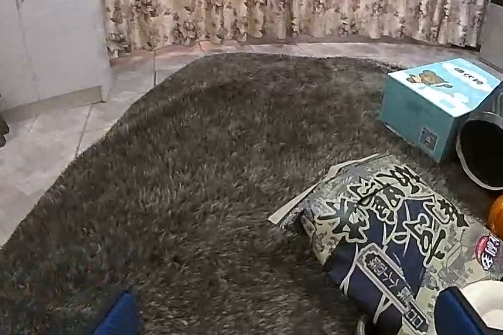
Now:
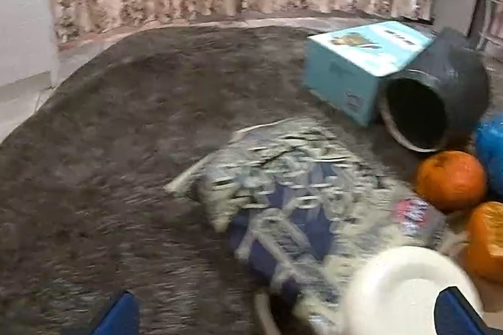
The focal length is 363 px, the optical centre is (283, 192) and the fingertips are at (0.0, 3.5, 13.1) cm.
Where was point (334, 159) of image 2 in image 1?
[422, 197]
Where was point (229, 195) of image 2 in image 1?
[332, 230]
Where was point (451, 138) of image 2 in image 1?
out of view
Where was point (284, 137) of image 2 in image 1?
[376, 174]
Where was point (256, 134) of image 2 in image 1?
[350, 171]
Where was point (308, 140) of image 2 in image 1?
[397, 178]
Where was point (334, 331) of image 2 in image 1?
out of view
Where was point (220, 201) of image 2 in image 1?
[324, 235]
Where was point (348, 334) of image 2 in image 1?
out of view
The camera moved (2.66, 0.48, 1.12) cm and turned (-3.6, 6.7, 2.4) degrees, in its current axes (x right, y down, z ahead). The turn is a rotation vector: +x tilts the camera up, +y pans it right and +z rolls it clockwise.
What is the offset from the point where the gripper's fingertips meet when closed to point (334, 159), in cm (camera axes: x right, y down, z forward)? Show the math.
Match in image 1: (422, 197)
Lens distortion: too large to triangulate
Depth ≈ 18.5 cm
Right of the camera = (x - centre x) * depth / focal length = (334 - 283) * 18.5 / 363 = 2.6 cm
Down from the camera = (y - centre y) * depth / focal length = (159 - 192) * 18.5 / 363 = -1.7 cm
From the fingertips = (right, down, depth) - fingertips = (2.6, -1.7, 18.5) - (0.0, 3.5, 13.1) = (2.6, -5.2, 5.4) cm
If I closed now, would that point be between the fingertips? no
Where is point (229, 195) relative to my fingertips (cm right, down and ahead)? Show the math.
Match in image 1: (332, 230)
Lens distortion: small
With the camera's turn undone = (332, 230) rotated by (3.6, -6.7, -2.4) degrees = (290, 206)
Disparity in x = 290 - 229 = 61 px
Pixels from centre = 290 - 283 = 7 px
Depth = (focal length * move right - pixels from centre * move ahead) / disparity = (363 * 2.66 - 7 * 1.12) / 61 = (965.58 - 7.84) / 61 = 957.74 / 61 = 15.7 cm
Right of the camera = (x - centre x) * depth / focal length = (229 - 283) * 15.7 / 363 = -2.3 cm
Down from the camera = (y - centre y) * depth / focal length = (195 - 192) * 15.7 / 363 = 0.1 cm
From the fingertips = (right, down, depth) - fingertips = (-2.3, 0.1, 15.7) - (0.0, 3.5, 13.1) = (-2.3, -3.4, 2.6) cm
If I closed now, would that point be between the fingertips? no
